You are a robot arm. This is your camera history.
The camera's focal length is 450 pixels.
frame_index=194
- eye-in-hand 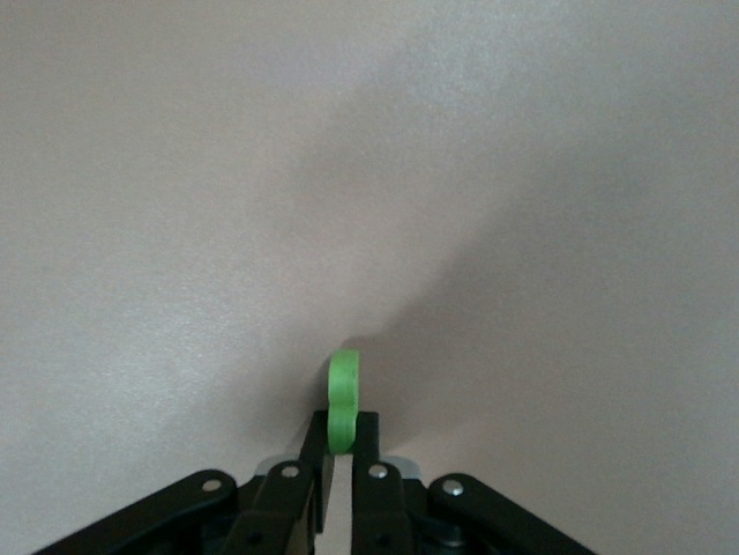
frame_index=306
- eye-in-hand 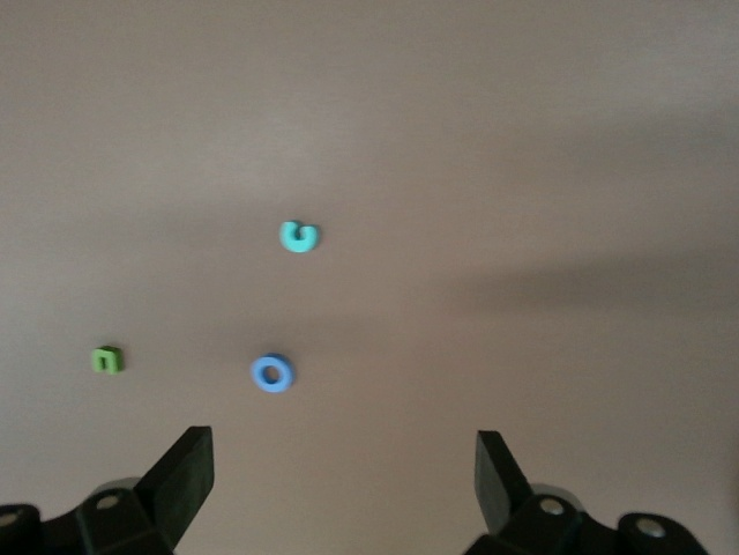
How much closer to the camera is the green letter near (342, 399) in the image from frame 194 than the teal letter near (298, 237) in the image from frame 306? 0.190 meters
